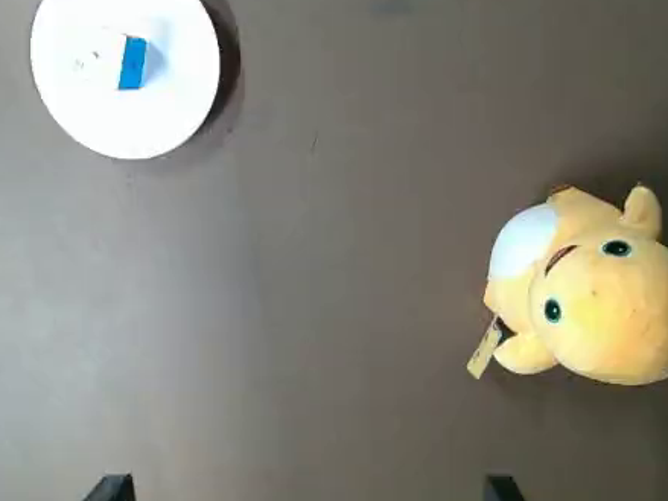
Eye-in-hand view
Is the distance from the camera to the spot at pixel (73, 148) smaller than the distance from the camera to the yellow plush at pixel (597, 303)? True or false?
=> false
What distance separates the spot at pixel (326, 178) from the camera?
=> 59.4 centimetres
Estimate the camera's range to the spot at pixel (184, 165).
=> 60.3 centimetres
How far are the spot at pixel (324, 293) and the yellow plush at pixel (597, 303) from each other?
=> 29.5 centimetres
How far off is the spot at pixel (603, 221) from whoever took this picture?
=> 47.7 centimetres
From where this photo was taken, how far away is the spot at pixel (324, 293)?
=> 61.8 centimetres
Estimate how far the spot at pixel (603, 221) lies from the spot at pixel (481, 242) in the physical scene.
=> 13.9 centimetres
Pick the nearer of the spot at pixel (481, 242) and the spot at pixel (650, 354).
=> the spot at pixel (650, 354)
